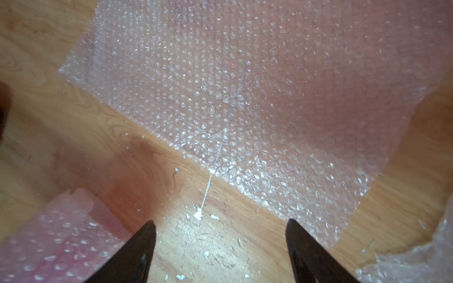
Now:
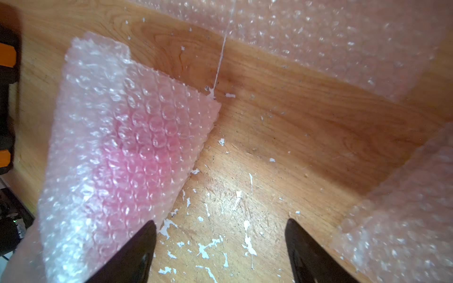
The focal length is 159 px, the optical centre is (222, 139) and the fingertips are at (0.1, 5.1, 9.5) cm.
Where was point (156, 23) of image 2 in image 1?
[154, 143]
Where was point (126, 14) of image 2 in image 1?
[126, 127]
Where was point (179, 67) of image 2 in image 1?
[172, 184]
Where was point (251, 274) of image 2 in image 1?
out of view
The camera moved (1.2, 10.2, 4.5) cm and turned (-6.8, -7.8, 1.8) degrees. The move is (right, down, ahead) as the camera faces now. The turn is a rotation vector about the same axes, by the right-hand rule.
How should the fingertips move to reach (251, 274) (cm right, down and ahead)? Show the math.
In image 1: out of view, so can't triangulate
Depth ~ 15.8 cm
Right of the camera ~ 2.9 cm
Down from the camera ~ 12.5 cm
From the fingertips = (right, down, depth) - fingertips = (2.9, 12.5, 15.8) - (0.1, 5.1, 9.5) = (2.8, 7.4, 6.3) cm
Between the fingers? no
